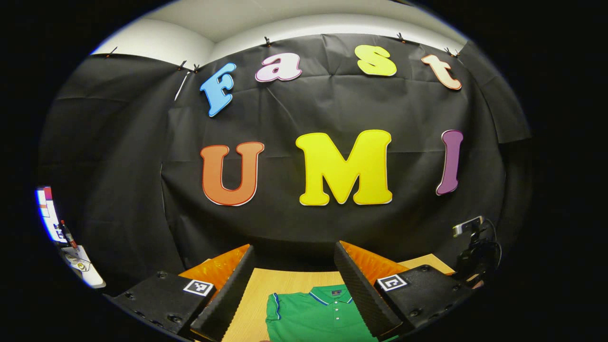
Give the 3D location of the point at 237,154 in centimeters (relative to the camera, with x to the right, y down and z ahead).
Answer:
(-26.8, -8.1, 56.3)

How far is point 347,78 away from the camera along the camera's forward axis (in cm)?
46.0

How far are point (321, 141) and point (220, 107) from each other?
529mm

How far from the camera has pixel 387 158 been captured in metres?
0.46

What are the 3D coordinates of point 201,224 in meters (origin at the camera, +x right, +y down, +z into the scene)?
(-0.469, 0.272, 0.535)

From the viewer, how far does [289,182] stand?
1.719 feet

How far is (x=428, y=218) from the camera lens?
0.43 metres

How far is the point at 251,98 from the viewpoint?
54.9 cm

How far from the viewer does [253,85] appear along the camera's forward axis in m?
0.54

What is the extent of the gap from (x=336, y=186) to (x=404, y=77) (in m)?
0.60

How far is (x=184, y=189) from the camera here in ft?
1.78

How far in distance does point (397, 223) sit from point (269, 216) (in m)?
0.48

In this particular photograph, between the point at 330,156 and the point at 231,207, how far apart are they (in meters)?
0.43

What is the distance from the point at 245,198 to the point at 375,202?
469 millimetres

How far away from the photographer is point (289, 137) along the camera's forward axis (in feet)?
1.73

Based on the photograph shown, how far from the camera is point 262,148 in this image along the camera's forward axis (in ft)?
1.79

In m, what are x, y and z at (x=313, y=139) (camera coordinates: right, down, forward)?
(0.034, -0.127, 0.507)

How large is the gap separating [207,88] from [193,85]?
200 millimetres
